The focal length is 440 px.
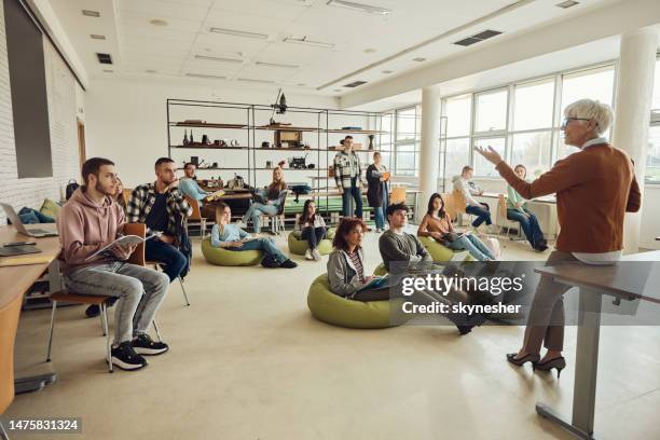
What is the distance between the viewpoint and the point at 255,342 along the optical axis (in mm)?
3139

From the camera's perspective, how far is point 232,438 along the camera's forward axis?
2031 mm

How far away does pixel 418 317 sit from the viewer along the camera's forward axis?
3.47 metres

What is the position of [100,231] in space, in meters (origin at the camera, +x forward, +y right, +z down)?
(2.84, -1.49, 0.07)

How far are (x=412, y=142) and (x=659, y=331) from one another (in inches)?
371

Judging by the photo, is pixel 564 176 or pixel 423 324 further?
pixel 423 324

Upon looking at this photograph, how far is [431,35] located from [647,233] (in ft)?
14.6

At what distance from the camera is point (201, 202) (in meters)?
7.36

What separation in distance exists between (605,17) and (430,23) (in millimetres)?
2221

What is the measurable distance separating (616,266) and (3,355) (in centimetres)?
259

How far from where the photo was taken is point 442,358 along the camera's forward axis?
9.43 feet

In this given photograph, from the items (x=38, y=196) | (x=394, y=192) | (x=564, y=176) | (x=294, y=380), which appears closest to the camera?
(x=564, y=176)

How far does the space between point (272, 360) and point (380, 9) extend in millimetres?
4797

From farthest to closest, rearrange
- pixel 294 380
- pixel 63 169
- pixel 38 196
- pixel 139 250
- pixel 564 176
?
pixel 63 169 > pixel 38 196 > pixel 139 250 > pixel 294 380 > pixel 564 176

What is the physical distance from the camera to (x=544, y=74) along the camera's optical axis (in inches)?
323

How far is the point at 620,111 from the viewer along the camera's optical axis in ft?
17.9

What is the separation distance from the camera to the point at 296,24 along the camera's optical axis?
6.38m

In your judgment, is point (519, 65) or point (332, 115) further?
point (332, 115)

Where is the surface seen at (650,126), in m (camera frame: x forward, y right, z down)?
(6.58, 4.85, -1.41)

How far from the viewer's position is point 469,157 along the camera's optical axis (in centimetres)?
1016

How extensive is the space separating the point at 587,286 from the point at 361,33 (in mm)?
5933

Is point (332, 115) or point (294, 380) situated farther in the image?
point (332, 115)

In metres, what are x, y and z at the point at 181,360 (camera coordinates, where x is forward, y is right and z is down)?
(2.84, -0.97, 0.92)
